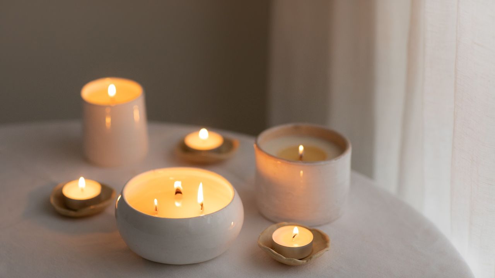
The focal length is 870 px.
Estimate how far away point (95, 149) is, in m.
0.943
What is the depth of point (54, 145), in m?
1.005
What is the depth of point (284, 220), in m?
0.855
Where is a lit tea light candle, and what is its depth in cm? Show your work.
Location: (293, 241)
Opposite edges: (272, 238), (312, 244)
Size in pixels = √((312 − 272)² + (244 − 238)²) = 40 px
True size ≈ 3.8 cm
Depth = focal length × true size ÷ size in pixels = 870 × 3.8 ÷ 40 = 82.7 cm
